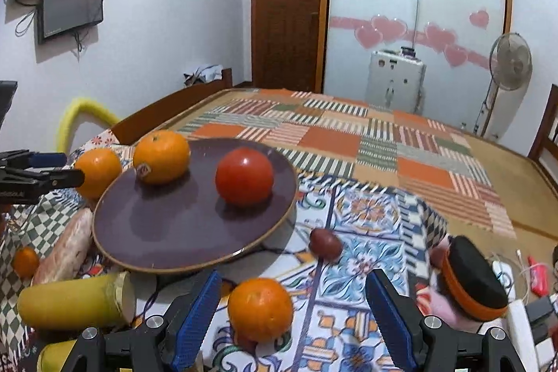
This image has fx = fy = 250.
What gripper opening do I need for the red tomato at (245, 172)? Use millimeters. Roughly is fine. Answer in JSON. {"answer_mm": 46}
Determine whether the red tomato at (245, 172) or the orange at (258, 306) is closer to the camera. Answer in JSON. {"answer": "orange"}
